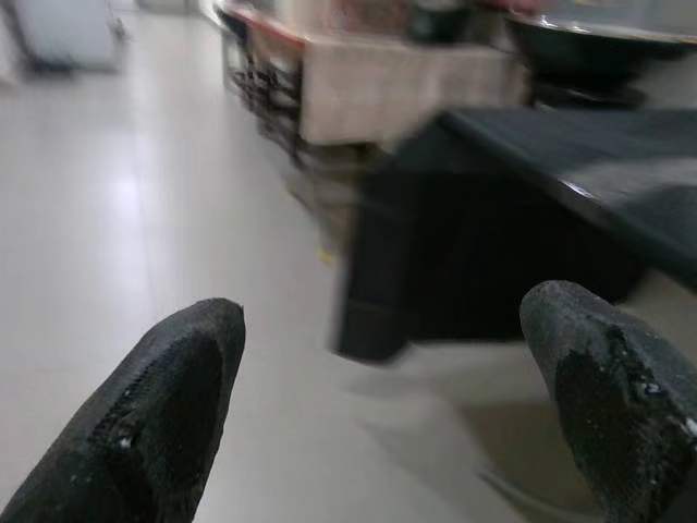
depth from camera for the point at (603, 43)
Use cm. Round it. Digits only.
Answer:
90
Which sits further from the lens, the point at (215, 328) or the point at (657, 438)?
Answer:
point at (215, 328)
Could you figure out which of the point at (553, 72) and the point at (648, 498) is farther away?
Answer:
point at (553, 72)
What's the distance from my viewpoint to the point at (186, 319)? Use cm. Round it. Digits only.
Answer:
9
Tell me how far into the scene the point at (369, 347) sits, measured from the camera. Use cm. Round it. Digits only.
Answer:
82
Please estimate how far the point at (553, 72) lies from the point at (369, 347). Use cm. Round it. Digits only.
Answer:
75
